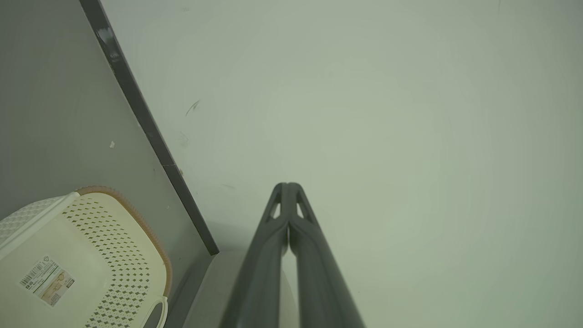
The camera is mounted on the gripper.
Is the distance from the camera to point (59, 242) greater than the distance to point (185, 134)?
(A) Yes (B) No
B
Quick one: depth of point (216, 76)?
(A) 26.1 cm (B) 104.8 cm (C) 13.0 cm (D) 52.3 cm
D
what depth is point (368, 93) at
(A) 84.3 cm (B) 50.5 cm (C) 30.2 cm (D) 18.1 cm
B
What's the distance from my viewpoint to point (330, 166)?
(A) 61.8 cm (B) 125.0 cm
A
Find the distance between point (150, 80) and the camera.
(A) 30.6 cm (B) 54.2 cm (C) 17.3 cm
B
